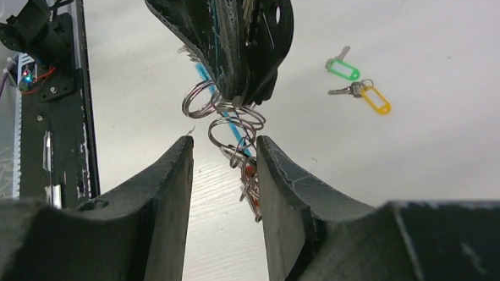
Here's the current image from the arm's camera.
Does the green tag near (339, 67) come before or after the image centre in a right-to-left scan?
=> Before
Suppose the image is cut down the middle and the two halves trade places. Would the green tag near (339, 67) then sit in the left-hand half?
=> Yes
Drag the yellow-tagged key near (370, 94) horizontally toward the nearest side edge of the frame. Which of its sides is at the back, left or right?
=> Left
